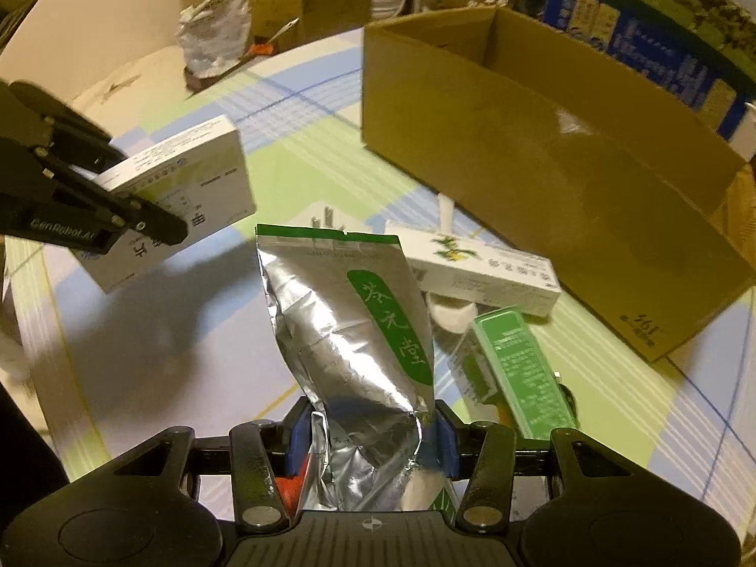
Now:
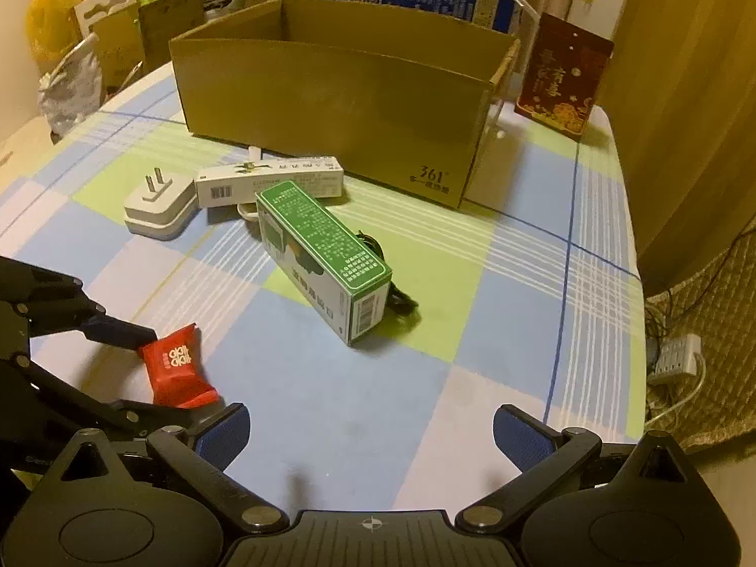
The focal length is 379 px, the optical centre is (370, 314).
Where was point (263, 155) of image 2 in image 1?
[456, 213]
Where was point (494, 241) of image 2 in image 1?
[671, 413]
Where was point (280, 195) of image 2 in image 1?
[504, 337]
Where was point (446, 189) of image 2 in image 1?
[652, 343]
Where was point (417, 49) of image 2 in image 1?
[641, 129]
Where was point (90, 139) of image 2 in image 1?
[232, 108]
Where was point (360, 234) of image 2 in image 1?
[560, 384]
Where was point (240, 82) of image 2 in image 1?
[456, 117]
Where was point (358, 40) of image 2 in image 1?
[578, 91]
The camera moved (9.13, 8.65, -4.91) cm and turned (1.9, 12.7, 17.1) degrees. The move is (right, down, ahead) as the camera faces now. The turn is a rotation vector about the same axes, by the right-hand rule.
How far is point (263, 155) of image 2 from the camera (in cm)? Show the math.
Match in image 1: (456, 213)
Lens distortion: too large to triangulate
Depth: about 37.0 cm
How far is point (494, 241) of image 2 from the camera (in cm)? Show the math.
Match in image 1: (671, 413)
Lens distortion: too large to triangulate
Depth: about 32.2 cm
